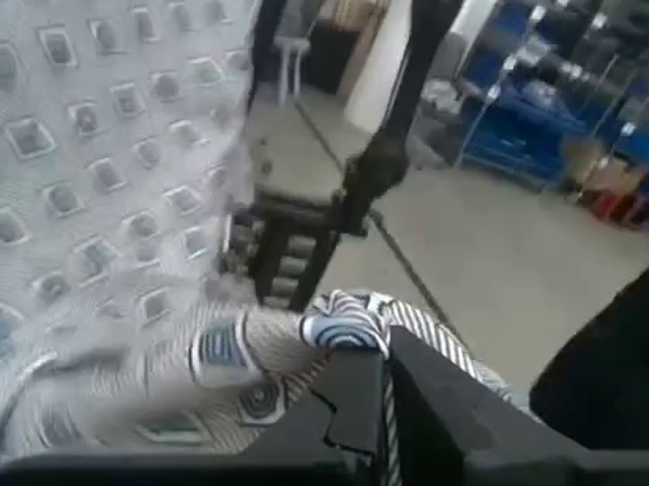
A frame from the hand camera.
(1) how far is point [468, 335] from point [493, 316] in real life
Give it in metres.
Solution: 0.33 metres
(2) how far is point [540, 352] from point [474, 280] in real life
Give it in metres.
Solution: 0.62 metres
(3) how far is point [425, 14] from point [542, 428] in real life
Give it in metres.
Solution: 0.74 metres
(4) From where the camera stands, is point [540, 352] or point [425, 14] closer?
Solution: point [425, 14]
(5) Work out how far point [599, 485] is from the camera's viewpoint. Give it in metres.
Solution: 0.03 metres
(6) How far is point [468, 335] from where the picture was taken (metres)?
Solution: 2.50 metres
